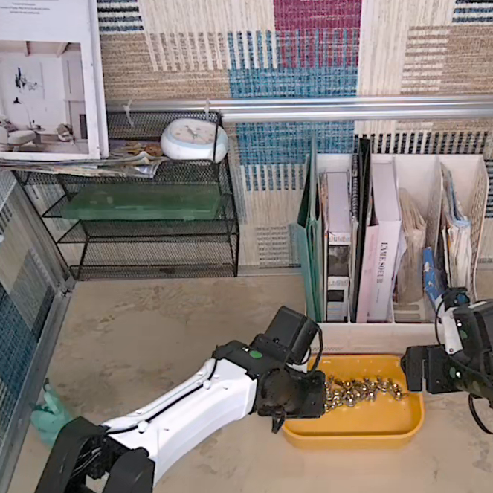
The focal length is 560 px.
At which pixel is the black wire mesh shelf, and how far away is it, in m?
(143, 211), 0.955 m
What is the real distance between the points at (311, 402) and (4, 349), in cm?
62.2
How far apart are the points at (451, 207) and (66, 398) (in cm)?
77.1
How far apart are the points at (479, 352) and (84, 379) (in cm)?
74.8
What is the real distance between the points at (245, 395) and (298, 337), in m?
0.14
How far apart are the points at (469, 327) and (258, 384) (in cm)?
26.8
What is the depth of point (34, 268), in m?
1.17
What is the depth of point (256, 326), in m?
1.14
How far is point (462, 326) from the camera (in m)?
0.70
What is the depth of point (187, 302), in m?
1.18
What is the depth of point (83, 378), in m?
1.07
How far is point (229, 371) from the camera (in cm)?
63.7
